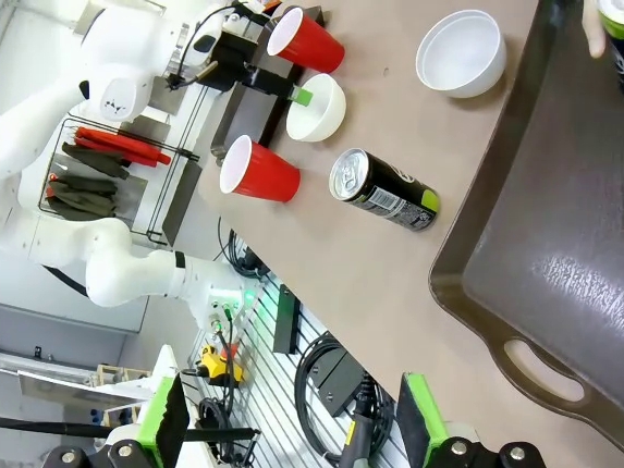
the red cup at (254, 171) major axis length:
125 mm.
more remote of the red cup at (254, 171) and the white bowl at (462, 53):
The red cup.
the can at (363, 180) grasp width:
50 mm.
the red cup at (254, 171) width estimate:
76 mm.
